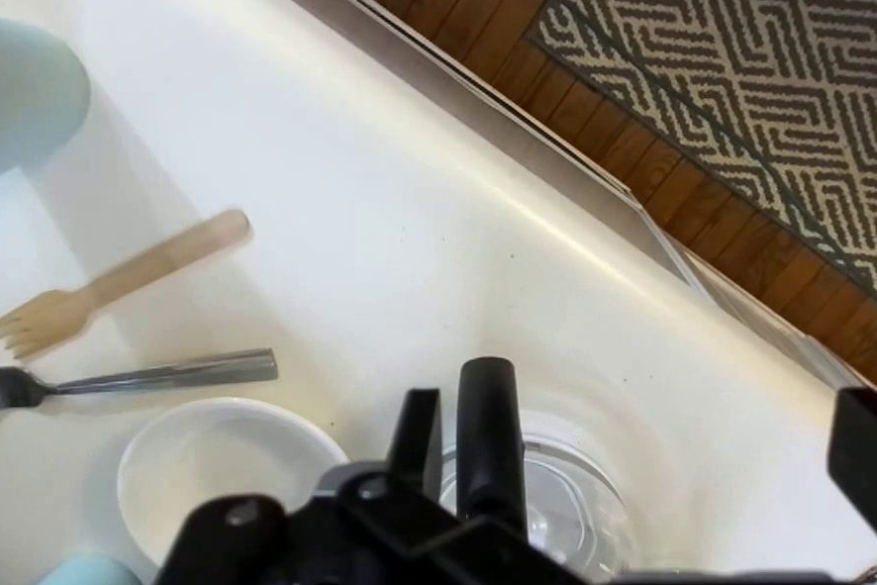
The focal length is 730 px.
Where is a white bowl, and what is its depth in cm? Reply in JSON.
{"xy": [226, 446], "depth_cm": 42.8}
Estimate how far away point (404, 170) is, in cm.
36.9
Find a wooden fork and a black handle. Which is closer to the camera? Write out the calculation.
Wooden fork: at (46, 323), depth: about 39.7 cm
Black handle: at (490, 434), depth: about 31.5 cm
Compare the depths: 31.5 < 39.7
Answer: black handle
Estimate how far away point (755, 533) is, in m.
0.455
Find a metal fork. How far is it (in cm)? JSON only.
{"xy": [2, 387], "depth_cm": 41.0}
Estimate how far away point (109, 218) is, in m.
0.377
